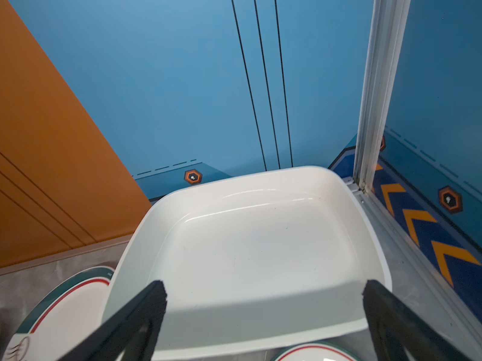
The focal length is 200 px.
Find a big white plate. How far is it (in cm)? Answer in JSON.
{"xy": [261, 248], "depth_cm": 45.1}
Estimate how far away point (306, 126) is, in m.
0.49
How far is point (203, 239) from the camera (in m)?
0.50
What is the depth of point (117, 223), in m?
0.57
